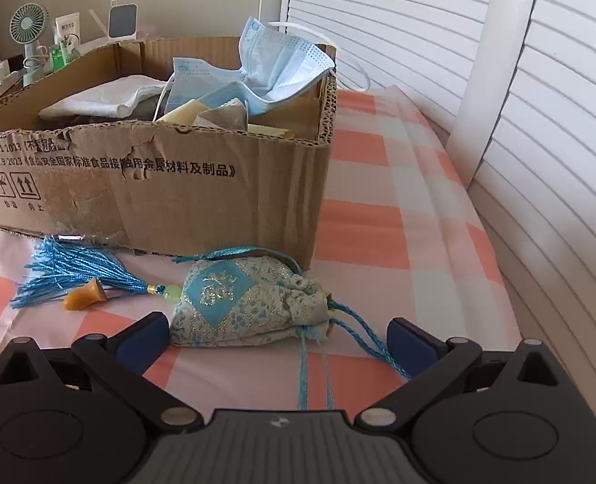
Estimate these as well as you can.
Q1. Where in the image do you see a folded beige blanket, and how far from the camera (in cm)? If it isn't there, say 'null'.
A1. null

Q2. Determine whether point (x=474, y=334) is located at a distance greater than 40 centimetres from the camera.
A2. no

